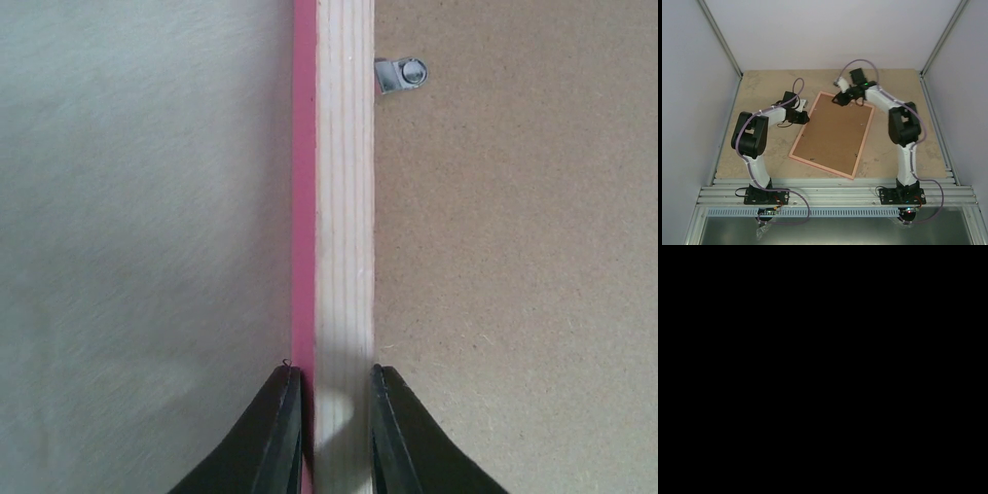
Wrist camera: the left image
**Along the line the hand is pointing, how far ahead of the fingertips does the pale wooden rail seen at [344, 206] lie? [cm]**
0.9 centimeters

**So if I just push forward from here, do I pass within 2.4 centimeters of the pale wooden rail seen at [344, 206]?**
no

